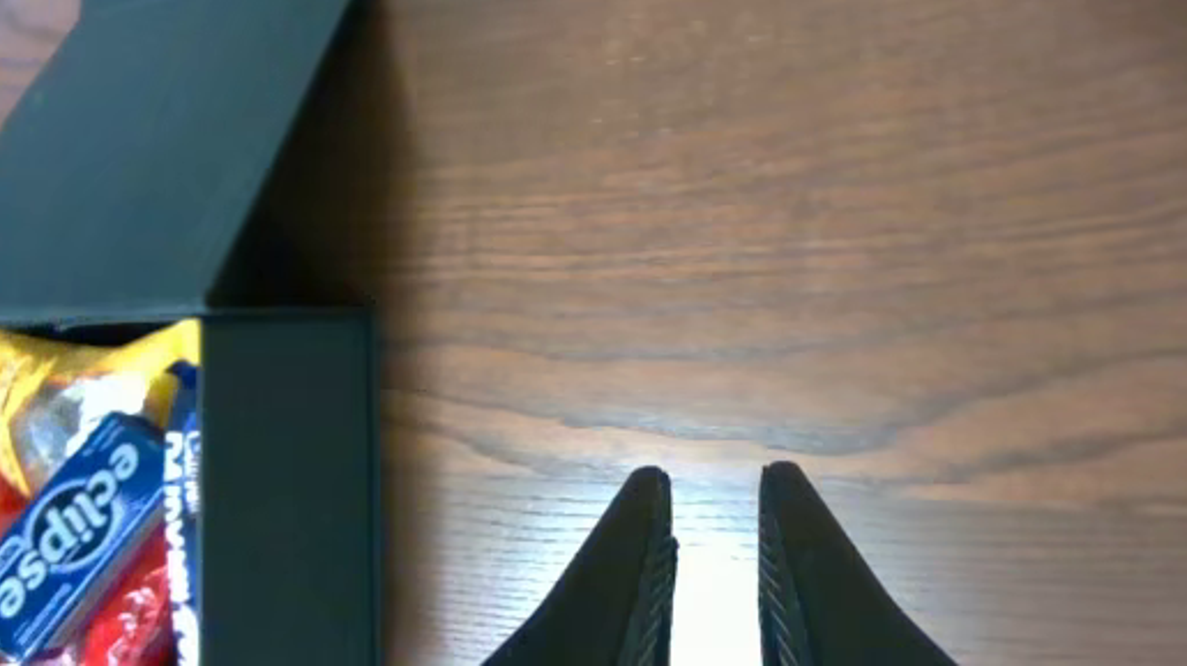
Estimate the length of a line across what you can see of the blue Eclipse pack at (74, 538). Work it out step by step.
True size ~ 4.0 cm
Endpoints: (30, 503), (117, 574)
Apparent size = sqrt((117 - 30)**2 + (574 - 503)**2) = 112 px
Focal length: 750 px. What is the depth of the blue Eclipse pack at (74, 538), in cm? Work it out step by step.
Distance from the camera = focal length * true size / apparent size = 750 * 4.0 / 112 = 26.8 cm
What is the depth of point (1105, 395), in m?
0.235
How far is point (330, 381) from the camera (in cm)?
30.3
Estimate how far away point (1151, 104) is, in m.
0.236
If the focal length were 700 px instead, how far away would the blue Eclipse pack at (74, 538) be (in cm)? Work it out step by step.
Distance from the camera = focal length * true size / apparent size = 700 * 4.0 / 112 = 25.0 cm
